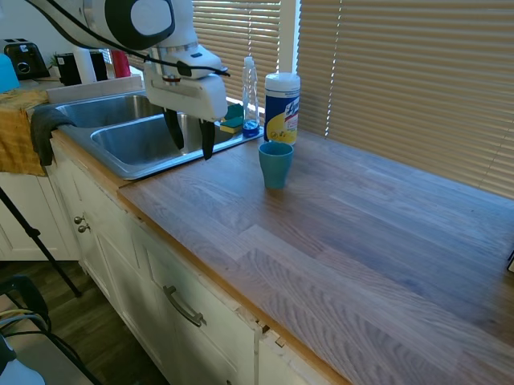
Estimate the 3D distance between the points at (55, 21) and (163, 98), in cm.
20.4
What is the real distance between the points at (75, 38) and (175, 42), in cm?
14.8
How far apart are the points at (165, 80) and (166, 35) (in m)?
0.104
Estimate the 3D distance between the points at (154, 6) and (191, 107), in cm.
17.6
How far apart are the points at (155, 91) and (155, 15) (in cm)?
19.8
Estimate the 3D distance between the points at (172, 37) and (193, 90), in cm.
8.9
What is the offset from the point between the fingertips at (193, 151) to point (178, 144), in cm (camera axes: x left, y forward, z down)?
3.6, 1.2, -1.7
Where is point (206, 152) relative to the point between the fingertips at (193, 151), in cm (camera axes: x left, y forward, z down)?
-3.4, -4.1, 0.7
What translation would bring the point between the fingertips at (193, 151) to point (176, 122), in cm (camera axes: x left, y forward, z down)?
3.4, -1.4, -6.1
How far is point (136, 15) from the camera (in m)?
0.429
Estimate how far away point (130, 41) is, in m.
0.443
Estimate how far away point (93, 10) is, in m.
0.428
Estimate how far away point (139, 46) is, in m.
0.455
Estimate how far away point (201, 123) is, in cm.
59.9
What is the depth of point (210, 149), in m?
0.645
